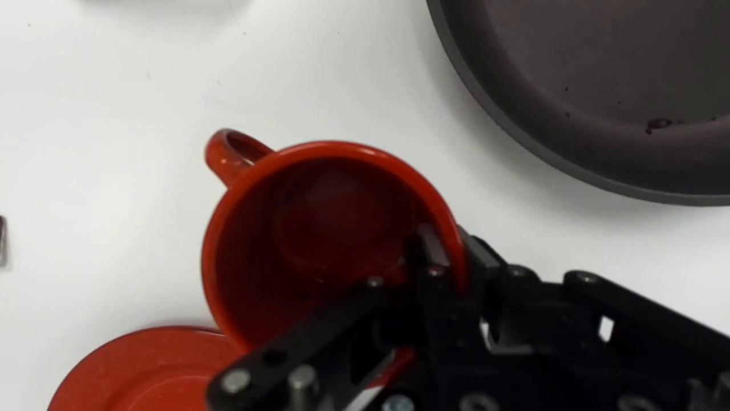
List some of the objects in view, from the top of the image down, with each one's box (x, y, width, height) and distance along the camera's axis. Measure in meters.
black frying pan: [428, 0, 302, 205], 0.270 m
red saucer: [48, 327, 193, 84], 0.328 m

